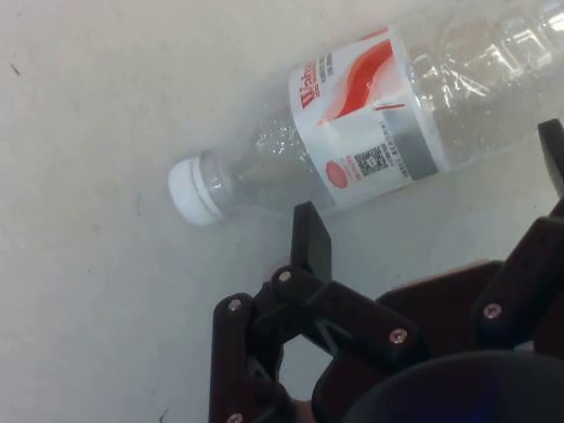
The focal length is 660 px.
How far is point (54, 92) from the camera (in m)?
0.311
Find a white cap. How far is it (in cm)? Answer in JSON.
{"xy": [191, 196], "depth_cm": 29.8}
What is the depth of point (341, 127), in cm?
26.0
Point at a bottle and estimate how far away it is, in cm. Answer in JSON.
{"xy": [438, 91], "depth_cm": 25.2}
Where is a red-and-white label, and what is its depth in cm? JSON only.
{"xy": [352, 96], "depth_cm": 25.7}
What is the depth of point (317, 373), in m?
0.434
